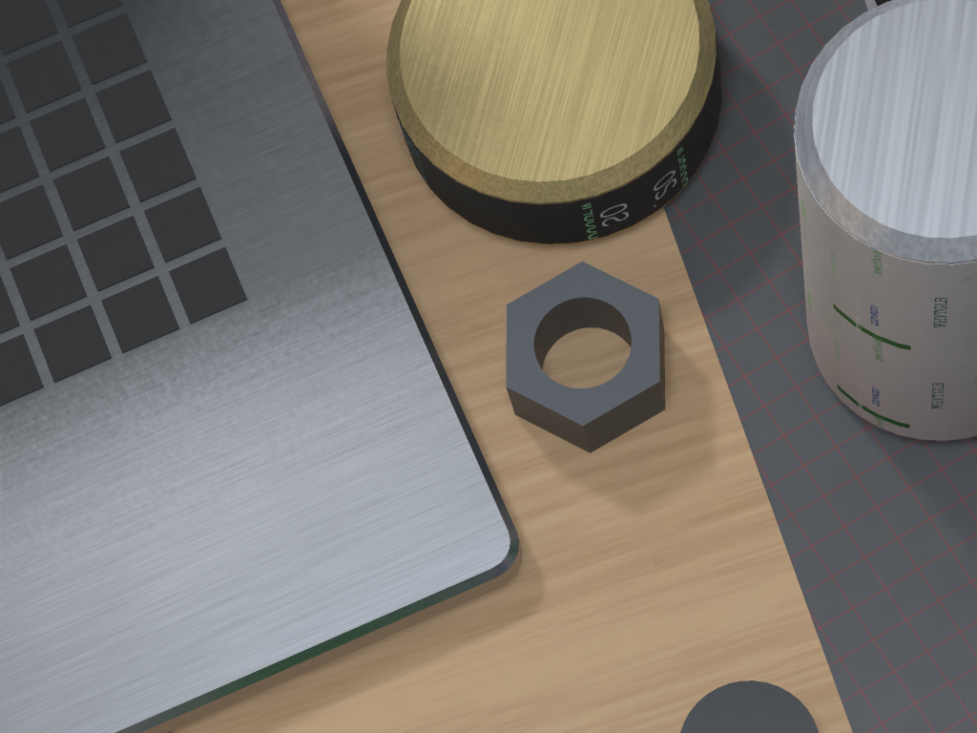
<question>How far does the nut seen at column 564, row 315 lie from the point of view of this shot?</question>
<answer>Approx. 80.9 cm</answer>
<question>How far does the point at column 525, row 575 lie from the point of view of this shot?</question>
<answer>Approx. 79.8 cm</answer>
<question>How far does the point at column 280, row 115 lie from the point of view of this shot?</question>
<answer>Approx. 84.0 cm</answer>
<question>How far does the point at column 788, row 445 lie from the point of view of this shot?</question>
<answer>Approx. 80.3 cm</answer>
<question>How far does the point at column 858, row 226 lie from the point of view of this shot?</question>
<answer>Approx. 69.3 cm</answer>
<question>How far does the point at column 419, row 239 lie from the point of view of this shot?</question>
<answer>Approx. 83.5 cm</answer>
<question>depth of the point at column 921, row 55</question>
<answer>Approx. 70.3 cm</answer>
